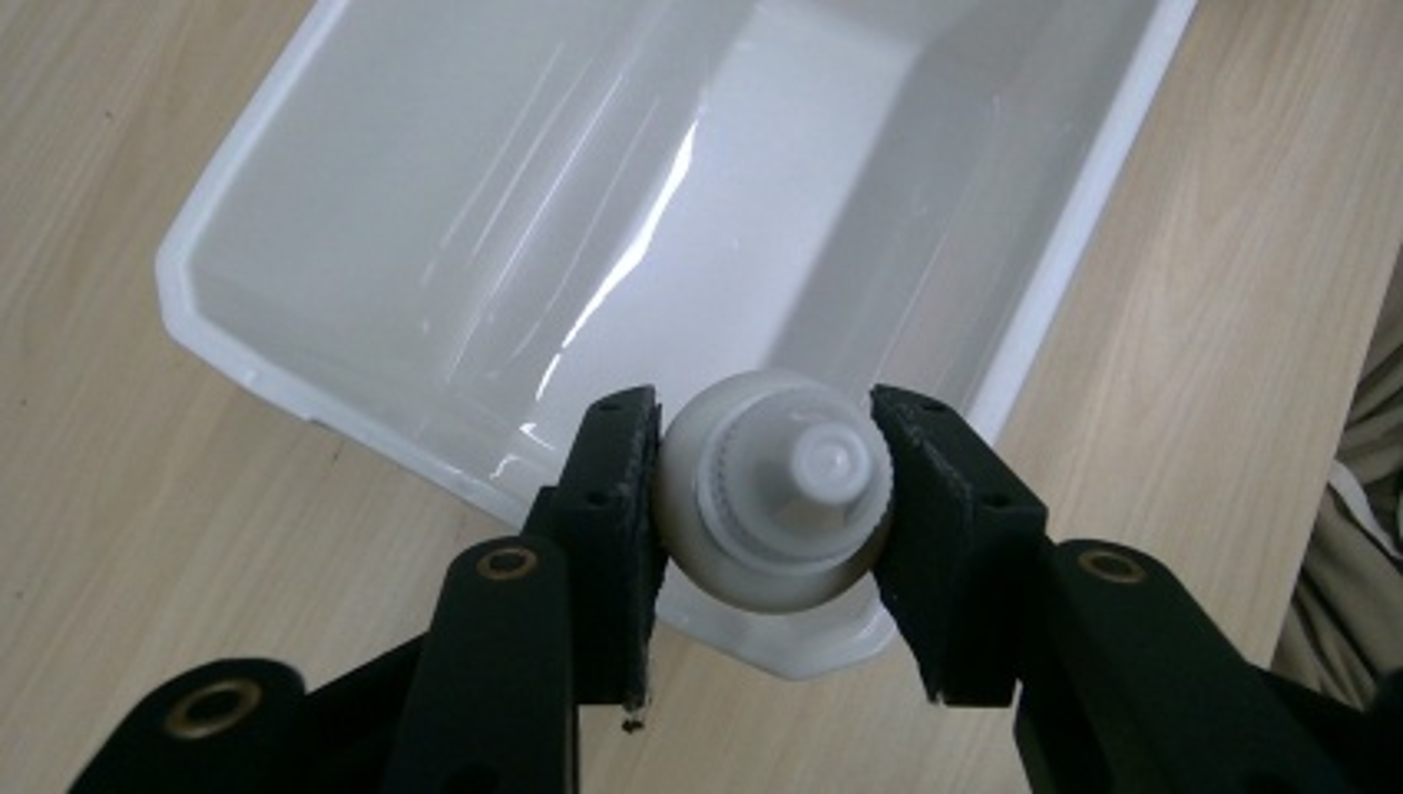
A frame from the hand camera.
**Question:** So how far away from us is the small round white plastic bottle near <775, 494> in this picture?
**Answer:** about 7.9 cm

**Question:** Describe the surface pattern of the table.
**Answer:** The table has a light tan wood-grain pattern with fine streaks.

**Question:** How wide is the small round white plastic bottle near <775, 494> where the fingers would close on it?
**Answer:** about 2.8 cm

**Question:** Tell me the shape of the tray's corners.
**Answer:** The visible corners of the tray are cut off at an angle rather than coming to sharp points.

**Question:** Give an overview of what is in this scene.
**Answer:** A black two-fingered gripper holds a white plastic bottle with a nozzle-like top, seen from above. Beneath it, an empty-looking white plastic tray sits on a light wood-grain table. Some khaki-coloured fabric is visible past the table's edge on the right.

